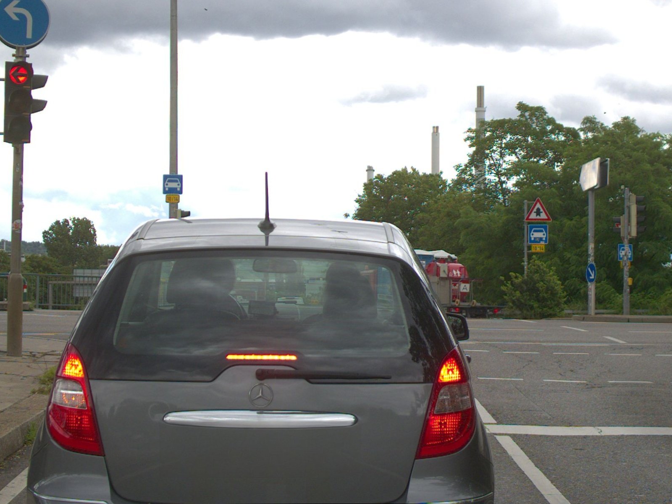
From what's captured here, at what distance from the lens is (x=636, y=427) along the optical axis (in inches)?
463

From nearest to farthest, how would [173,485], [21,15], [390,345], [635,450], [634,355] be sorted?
1. [173,485]
2. [390,345]
3. [635,450]
4. [21,15]
5. [634,355]

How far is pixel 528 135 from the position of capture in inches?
2903

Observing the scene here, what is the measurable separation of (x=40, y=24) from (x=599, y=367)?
7.84 meters

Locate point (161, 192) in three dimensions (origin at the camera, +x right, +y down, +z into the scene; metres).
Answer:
(-5.28, -1.77, 43.47)

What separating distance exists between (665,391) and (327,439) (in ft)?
34.1

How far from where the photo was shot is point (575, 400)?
14.0 metres

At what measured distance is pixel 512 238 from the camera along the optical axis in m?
61.5

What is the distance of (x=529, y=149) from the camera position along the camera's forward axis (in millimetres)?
72729

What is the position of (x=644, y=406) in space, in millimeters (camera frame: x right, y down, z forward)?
(2861, 1425, 13343)

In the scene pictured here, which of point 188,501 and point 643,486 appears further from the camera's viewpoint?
point 643,486

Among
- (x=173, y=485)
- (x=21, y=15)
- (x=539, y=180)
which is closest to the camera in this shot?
(x=173, y=485)

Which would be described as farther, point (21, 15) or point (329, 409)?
point (21, 15)

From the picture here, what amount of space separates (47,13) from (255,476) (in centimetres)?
1106

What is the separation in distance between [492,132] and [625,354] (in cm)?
5688

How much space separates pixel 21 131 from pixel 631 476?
26.9ft

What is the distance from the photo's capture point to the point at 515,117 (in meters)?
73.7

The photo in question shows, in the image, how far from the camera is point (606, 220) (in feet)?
176

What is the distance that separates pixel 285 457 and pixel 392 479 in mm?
386

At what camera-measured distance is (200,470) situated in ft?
16.6

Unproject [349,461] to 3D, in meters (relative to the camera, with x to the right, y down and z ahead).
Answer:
(0.05, 0.73, 5.07)

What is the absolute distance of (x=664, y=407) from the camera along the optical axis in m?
13.2
